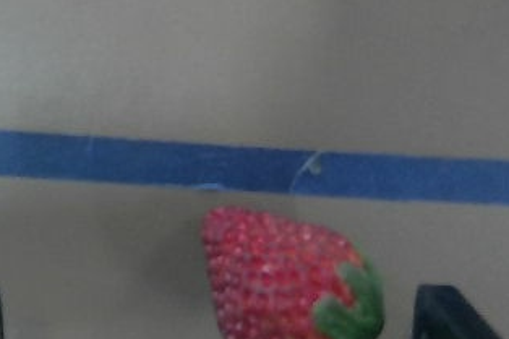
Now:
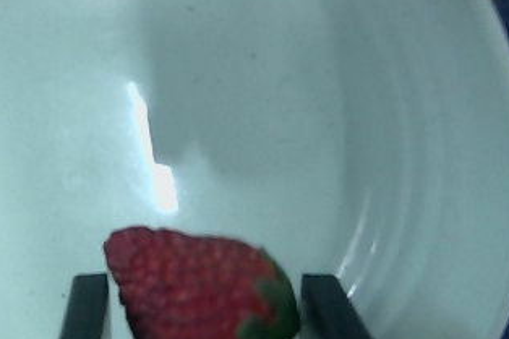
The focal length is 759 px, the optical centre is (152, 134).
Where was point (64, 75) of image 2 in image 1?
out of view
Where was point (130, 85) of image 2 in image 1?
out of view
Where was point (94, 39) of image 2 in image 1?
out of view
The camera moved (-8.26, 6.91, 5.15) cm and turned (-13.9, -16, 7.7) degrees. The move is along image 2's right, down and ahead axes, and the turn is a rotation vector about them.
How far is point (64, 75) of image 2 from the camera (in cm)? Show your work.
Same point in image 1: out of view, so can't triangulate
Depth ≈ 17.3 cm
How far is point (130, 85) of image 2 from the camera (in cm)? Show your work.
Same point in image 1: out of view, so can't triangulate
Depth ≈ 17.1 cm
